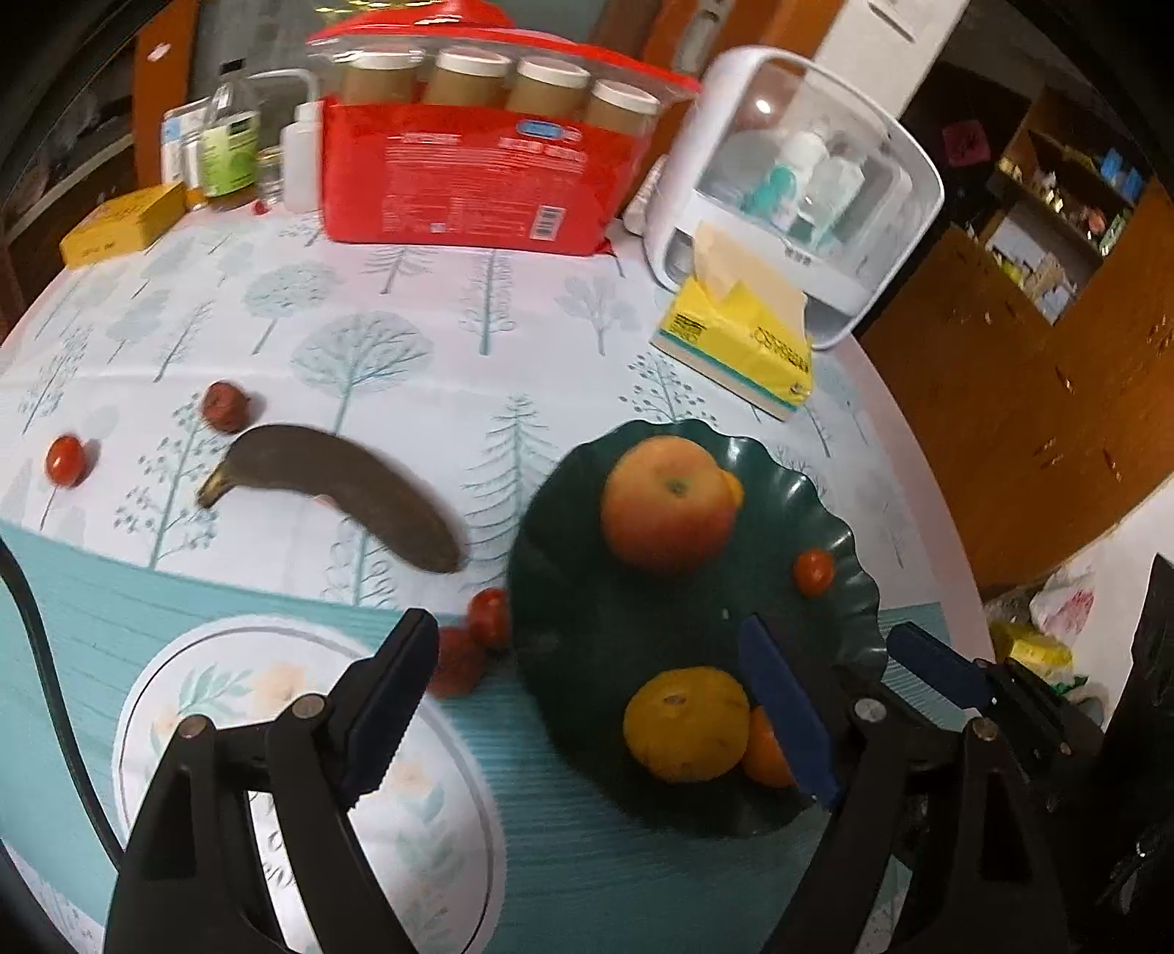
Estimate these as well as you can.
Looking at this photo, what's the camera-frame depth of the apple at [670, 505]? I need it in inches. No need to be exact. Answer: roughly 8 in
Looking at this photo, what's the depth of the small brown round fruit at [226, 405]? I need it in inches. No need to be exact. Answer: roughly 7 in
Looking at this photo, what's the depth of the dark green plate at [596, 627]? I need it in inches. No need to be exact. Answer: roughly 8 in
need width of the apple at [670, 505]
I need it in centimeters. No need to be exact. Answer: roughly 6 cm
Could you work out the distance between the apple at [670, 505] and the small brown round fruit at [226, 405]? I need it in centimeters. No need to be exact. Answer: roughly 24 cm
